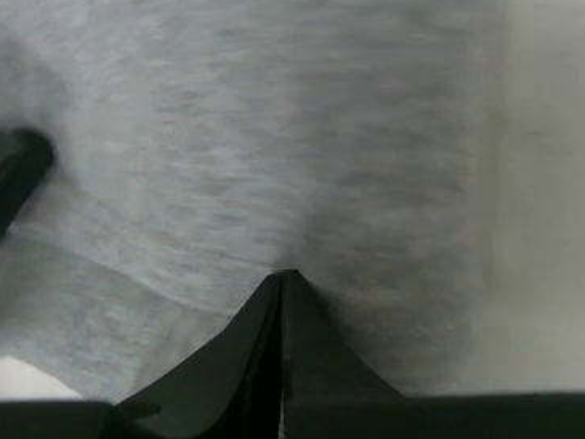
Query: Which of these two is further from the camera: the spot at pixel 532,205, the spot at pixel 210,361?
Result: the spot at pixel 532,205
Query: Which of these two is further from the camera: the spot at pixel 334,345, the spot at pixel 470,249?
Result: the spot at pixel 470,249
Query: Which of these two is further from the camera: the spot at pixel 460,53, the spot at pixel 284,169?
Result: the spot at pixel 284,169
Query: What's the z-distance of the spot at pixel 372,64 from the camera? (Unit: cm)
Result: 12.7 cm
